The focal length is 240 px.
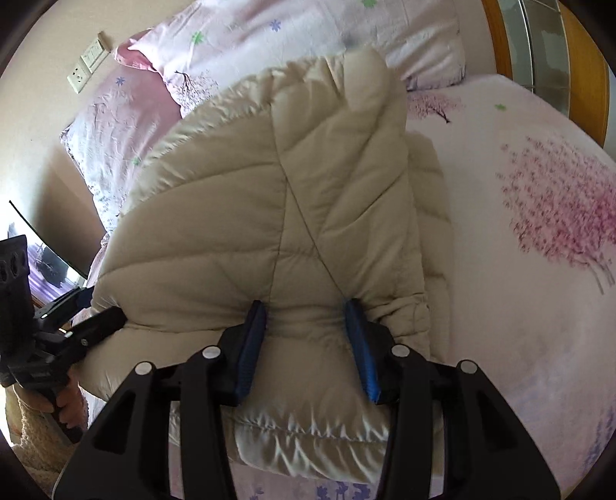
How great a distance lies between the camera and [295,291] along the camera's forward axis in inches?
4.27

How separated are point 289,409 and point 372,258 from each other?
0.240 ft

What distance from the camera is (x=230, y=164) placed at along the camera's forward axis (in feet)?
0.378

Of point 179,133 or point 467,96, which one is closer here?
point 179,133

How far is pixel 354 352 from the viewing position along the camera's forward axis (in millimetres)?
89

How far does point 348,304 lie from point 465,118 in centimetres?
28.5

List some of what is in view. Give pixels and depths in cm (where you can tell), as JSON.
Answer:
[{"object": "sheet", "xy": [539, 269]}, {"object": "jacket", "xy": [270, 200], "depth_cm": 11.0}]

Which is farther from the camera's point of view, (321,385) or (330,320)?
(330,320)

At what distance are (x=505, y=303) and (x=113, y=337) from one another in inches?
9.24

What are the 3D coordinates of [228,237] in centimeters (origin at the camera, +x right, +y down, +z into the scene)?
(-3.7, -0.7, 11.0)

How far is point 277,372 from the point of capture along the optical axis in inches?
3.61

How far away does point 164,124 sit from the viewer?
368mm

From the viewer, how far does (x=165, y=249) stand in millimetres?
113

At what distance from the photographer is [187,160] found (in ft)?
0.391

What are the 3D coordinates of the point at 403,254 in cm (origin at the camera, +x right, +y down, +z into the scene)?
(4.5, 0.1, 10.1)

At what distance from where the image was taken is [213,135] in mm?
120

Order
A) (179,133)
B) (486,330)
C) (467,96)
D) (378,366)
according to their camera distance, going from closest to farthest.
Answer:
(378,366) → (486,330) → (179,133) → (467,96)

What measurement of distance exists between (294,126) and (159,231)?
92 millimetres
